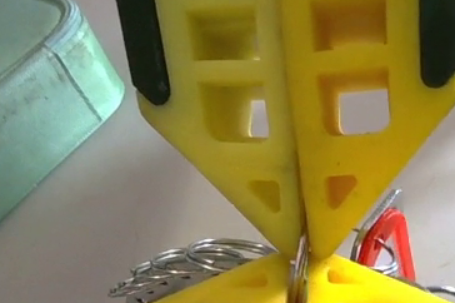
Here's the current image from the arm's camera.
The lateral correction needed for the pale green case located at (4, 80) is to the left.
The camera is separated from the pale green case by 333 millimetres.
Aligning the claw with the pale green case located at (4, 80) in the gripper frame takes 198 millimetres to the left and 63 millimetres down.
